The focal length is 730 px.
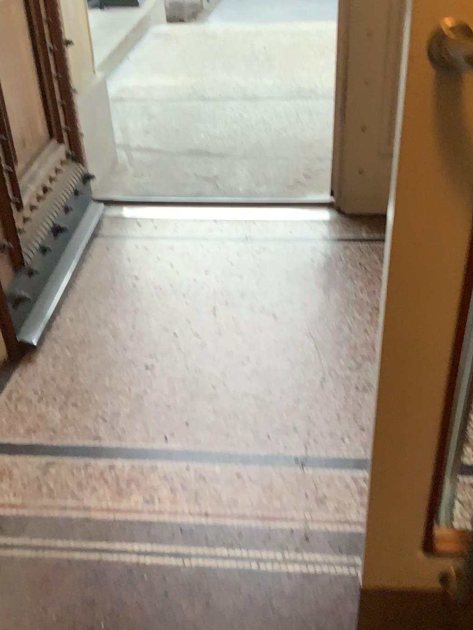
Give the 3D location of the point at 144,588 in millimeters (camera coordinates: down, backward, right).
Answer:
(635, -1674, -213)

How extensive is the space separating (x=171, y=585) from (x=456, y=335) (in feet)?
3.27

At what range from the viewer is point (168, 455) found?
2.05 metres

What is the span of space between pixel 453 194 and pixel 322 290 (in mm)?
1855

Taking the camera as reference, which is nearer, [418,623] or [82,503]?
[418,623]

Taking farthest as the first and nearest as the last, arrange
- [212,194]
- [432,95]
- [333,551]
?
[212,194] > [333,551] > [432,95]

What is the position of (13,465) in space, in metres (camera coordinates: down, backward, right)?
(0.42, -2.03, -0.62)

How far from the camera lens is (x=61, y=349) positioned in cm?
250

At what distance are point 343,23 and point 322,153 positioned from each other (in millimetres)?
921

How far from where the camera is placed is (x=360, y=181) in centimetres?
331

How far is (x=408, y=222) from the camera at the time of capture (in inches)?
36.3

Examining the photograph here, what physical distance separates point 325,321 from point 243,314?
300mm

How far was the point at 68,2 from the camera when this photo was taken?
3.50 m

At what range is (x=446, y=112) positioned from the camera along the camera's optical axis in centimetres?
85

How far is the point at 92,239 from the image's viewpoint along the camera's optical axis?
10.6 feet

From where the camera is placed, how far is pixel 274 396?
2.24m

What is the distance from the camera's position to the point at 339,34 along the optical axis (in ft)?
10.4

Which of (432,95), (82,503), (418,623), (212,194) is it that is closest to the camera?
(432,95)

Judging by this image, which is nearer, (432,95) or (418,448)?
(432,95)

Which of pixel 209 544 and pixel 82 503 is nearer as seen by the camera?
pixel 209 544

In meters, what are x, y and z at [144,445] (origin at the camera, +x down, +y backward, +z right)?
(0.37, -2.09, -0.26)

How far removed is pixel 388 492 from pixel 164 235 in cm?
219

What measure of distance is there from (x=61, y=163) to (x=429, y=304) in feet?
7.64
